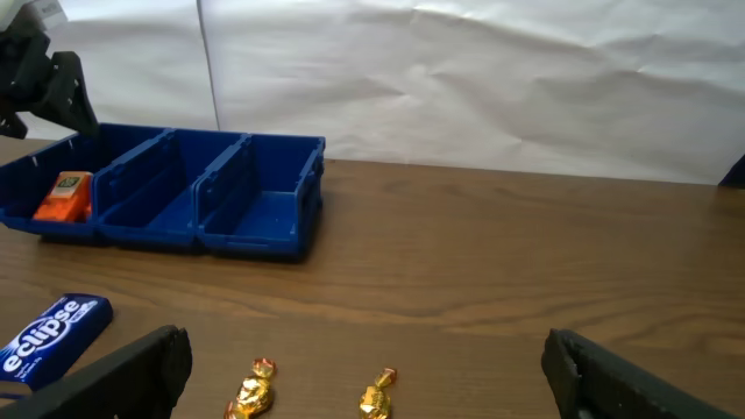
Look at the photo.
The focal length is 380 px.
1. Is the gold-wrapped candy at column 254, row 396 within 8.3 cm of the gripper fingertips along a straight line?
No.
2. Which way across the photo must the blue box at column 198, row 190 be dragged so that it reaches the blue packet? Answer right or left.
Left.
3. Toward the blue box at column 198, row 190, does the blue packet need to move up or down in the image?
Up.
